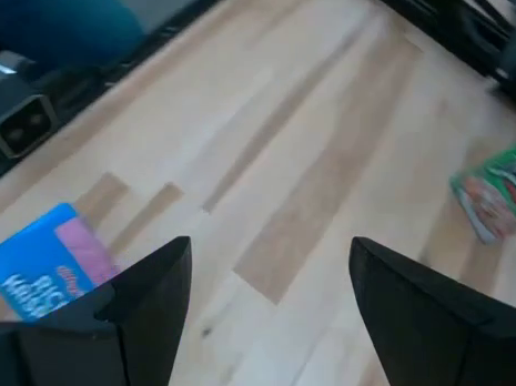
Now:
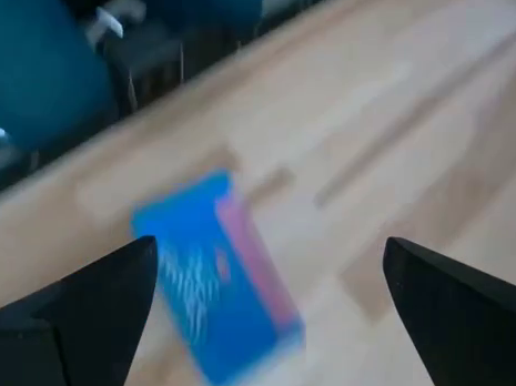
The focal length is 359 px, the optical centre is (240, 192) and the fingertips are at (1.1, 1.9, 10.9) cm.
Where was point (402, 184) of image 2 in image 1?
[281, 175]
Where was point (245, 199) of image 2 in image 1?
[135, 220]
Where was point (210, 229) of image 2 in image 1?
[57, 254]
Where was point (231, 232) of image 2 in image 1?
[77, 253]
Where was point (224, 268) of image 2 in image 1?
[74, 287]
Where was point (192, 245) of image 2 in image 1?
[41, 272]
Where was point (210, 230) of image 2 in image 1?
[57, 255]
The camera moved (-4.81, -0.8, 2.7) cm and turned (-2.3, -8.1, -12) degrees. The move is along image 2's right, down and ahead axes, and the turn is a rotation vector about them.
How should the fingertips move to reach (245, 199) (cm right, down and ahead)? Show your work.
In image 1: (135, 220)
Lens distortion: small
Corrected for the turn = (135, 220) rotated by (2.3, 8.1, 12) degrees = (186, 188)
Parallax in x = 186 − 245 = -59 px
Pixels from centre = 186 − 240 = -54 px
Depth = (focal length × move right − pixels from centre × move ahead) ÷ parallax = (359 × (-4.81) − (-54) × 2.7) ÷ (-59) = (-1726.79 − (-145.8)) ÷ (-59) = -1580.99 ÷ (-59) = 26.8 cm
Right of the camera = (x − centre x) × depth ÷ focal length = (245 − 240) × 26.8 ÷ 359 = 0.4 cm
Down from the camera = (y − centre y) × depth ÷ focal length = (199 − 192) × 26.8 ÷ 359 = 0.5 cm
Offset = (right, down, depth) − fingertips = (0.4, 0.5, 26.8) − (1.1, 1.9, 10.9) = (-0.7, -1.4, 15.9) cm
Between the fingers? no
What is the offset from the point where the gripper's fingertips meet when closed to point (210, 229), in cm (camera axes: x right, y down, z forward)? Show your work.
In image 1: (57, 254)
Lens distortion: small
Corrected for the turn = (57, 254) rotated by (2.3, 8.1, 12) degrees = (111, 204)
Parallax in x = 111 − 210 = -99 px
Pixels from centre = 111 − 240 = -129 px
Depth = (focal length × move right − pixels from centre × move ahead) ÷ parallax = (359 × (-4.81) − (-129) × 2.7) ÷ (-99) = (-1726.79 − (-348.3)) ÷ (-99) = -1378.49 ÷ (-99) = 13.9 cm
Right of the camera = (x − centre x) × depth ÷ focal length = (210 − 240) × 13.9 ÷ 359 = -1.2 cm
Down from the camera = (y − centre y) × depth ÷ focal length = (229 − 192) × 13.9 ÷ 359 = 1.4 cm
Offset = (right, down, depth) − fingertips = (-1.2, 1.4, 13.9) − (1.1, 1.9, 10.9) = (-2.3, -0.5, 3.0) cm
Between the fingers? no
